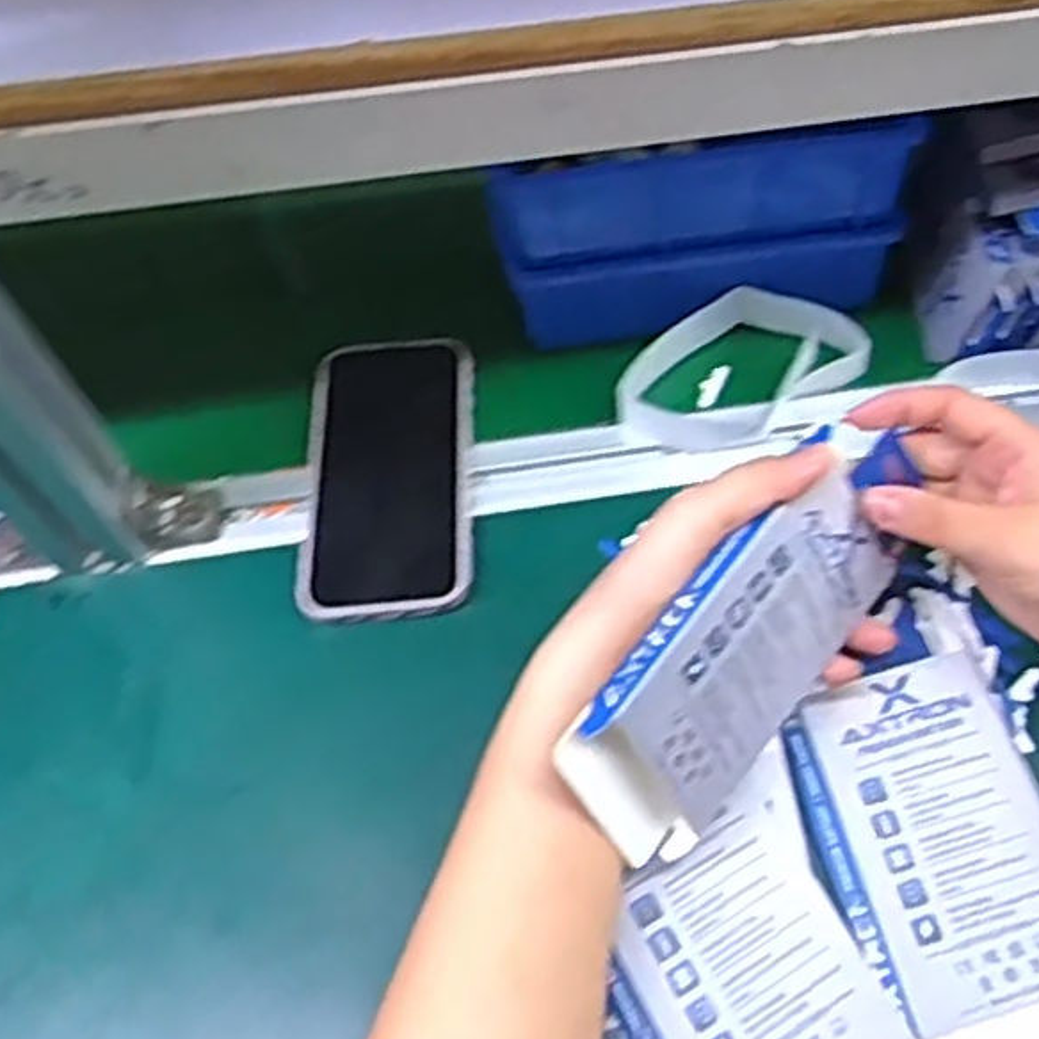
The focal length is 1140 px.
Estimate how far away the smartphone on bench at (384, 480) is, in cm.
54.6
